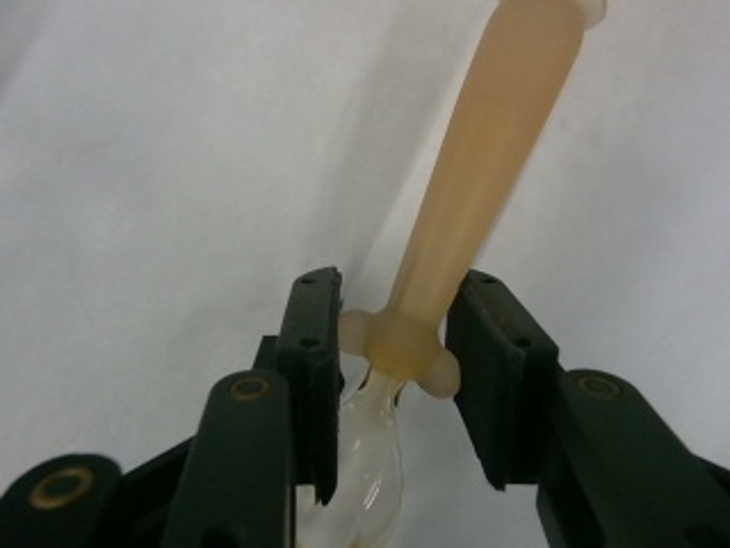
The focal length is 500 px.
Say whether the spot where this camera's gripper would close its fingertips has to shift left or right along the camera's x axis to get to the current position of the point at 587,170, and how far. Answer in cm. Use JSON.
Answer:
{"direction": "right", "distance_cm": 5.1}

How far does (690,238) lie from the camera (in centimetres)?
13.4

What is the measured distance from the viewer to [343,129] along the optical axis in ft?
0.405

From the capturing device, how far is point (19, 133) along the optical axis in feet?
0.375

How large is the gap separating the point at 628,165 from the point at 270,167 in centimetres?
9.4

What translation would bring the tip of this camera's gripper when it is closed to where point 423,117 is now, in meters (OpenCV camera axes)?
(0.008, -0.047, 0.012)

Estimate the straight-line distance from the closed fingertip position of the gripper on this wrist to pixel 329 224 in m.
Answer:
0.027

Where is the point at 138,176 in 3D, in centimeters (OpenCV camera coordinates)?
(-5.5, -2.3, 11.7)

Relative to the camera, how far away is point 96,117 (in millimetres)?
116

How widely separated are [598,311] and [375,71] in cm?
8.5

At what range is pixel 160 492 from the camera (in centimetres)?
6.3

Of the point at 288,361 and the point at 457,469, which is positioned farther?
the point at 457,469

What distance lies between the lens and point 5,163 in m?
0.114

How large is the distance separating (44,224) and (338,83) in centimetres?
7.9

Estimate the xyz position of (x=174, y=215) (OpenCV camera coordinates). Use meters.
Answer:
(-0.046, -0.014, 0.118)

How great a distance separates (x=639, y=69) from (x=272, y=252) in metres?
0.108

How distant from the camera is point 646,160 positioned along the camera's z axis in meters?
0.133

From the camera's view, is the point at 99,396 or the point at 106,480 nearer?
the point at 106,480

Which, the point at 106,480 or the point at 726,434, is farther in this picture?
the point at 726,434

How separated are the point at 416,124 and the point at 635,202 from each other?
0.062 m

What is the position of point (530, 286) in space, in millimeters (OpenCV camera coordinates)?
(43, 3, 129)

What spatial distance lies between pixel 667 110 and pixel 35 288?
167 mm

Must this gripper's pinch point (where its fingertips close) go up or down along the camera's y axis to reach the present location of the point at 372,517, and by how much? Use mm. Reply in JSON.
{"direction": "down", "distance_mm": 45}

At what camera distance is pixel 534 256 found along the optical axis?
129 mm

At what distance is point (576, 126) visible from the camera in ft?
0.428
